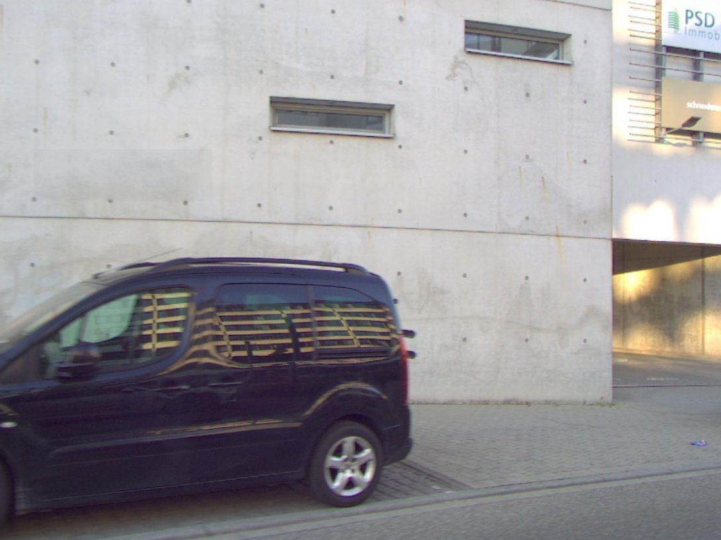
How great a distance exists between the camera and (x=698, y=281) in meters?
23.2

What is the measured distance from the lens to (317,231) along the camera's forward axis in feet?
34.5

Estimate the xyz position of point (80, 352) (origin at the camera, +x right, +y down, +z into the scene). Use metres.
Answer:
(-1.76, 0.50, 3.87)

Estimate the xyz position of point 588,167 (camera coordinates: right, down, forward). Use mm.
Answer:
(4002, -1741, 12302)

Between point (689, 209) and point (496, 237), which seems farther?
point (689, 209)

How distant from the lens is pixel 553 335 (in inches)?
465

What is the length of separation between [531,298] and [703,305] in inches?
554

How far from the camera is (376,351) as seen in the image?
4.99m

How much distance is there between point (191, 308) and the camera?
4337 mm

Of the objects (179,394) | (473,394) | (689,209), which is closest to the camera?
(179,394)

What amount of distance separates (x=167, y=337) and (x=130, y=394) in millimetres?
1186

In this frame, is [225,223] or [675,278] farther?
[675,278]

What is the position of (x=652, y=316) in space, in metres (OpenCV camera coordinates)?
(10.02, 1.60, 24.02)

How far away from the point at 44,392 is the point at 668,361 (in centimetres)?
1988

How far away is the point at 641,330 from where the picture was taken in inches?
951

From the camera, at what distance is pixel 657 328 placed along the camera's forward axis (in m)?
23.9

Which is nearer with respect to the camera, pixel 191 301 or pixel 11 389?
pixel 11 389

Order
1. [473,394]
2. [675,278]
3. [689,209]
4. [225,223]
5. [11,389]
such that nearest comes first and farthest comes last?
[11,389] < [225,223] < [473,394] < [689,209] < [675,278]

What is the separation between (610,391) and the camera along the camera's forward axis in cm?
1374

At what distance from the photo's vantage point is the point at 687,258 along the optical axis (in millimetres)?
23427

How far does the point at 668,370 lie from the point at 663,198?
17.9ft

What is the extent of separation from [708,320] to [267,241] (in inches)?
711

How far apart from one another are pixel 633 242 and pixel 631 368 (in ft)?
24.6
